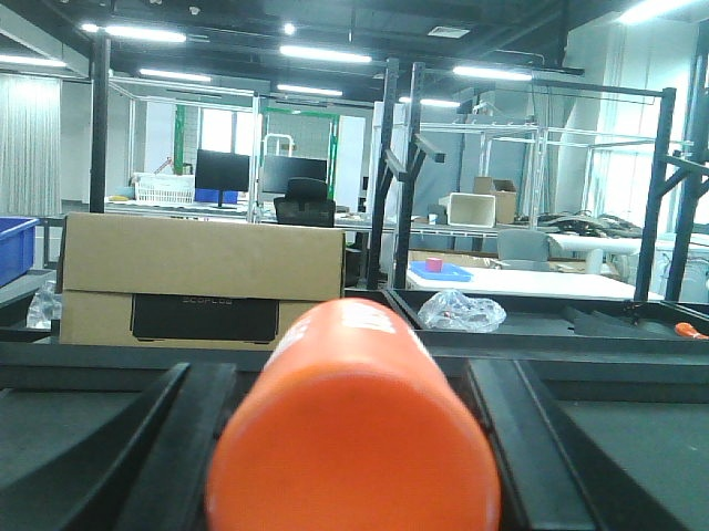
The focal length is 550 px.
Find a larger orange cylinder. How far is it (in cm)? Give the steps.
Position in the image: (355, 444)
Endpoints: (234, 414), (470, 414)
Apparent span = 470 - 234 = 236 px
Physical span ≈ 3.6 cm
Distance from the camera = focal length × physical span / apparent span = 550 × 3.6 / 236 = 8.4 cm
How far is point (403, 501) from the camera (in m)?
0.082
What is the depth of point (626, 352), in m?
1.276
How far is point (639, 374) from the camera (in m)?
1.036
